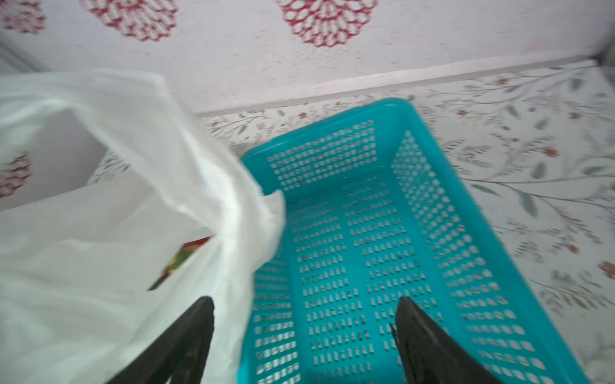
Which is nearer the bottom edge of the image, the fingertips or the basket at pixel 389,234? the fingertips
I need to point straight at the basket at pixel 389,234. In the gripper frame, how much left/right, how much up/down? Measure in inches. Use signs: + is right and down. [5.0, 4.5]
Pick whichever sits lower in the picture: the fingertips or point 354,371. point 354,371
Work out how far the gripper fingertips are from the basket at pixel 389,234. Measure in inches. 10.2
